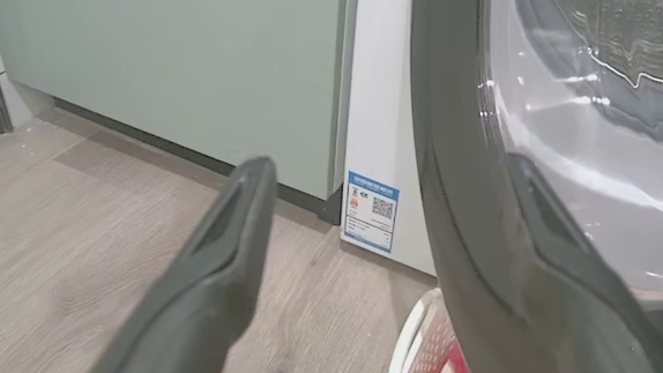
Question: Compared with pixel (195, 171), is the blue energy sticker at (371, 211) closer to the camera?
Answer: yes

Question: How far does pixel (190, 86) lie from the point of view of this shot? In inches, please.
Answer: about 29.6 in

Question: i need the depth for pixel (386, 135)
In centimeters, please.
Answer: about 63.9 cm

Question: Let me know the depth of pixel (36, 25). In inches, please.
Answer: about 33.0 in

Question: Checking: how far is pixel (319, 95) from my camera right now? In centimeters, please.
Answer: about 65.3 cm

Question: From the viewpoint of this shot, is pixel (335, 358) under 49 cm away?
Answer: no

